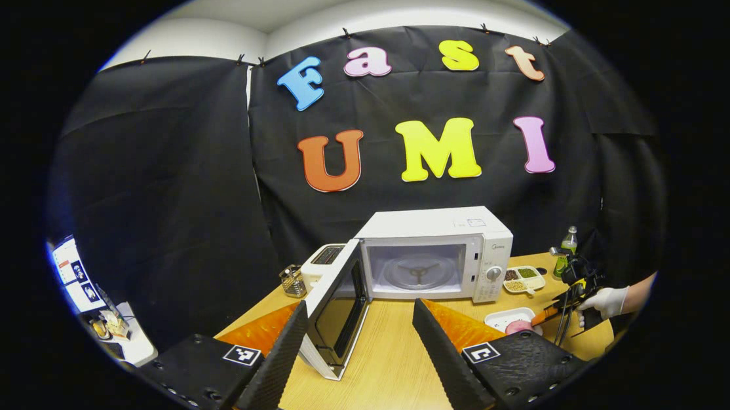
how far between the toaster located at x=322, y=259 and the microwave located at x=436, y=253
40.5cm
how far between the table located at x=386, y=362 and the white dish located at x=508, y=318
34.9cm
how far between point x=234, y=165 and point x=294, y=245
57.3cm
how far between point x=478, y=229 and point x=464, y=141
53.5cm
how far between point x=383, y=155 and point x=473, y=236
58.3cm
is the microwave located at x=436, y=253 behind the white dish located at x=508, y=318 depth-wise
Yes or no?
yes
